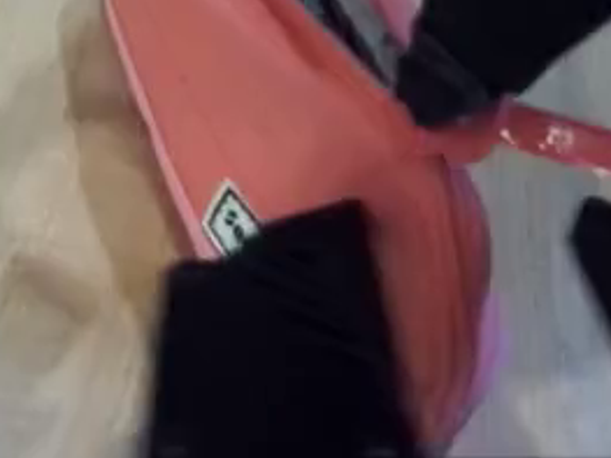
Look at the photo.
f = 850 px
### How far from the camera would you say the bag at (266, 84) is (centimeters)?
22.2cm.

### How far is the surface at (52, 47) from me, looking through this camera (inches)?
12.2in.

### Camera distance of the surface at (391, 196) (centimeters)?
20.9cm.

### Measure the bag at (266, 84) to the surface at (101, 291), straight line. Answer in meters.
0.087m.

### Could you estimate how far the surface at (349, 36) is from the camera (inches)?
8.9in.

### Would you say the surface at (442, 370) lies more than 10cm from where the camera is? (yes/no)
Yes.

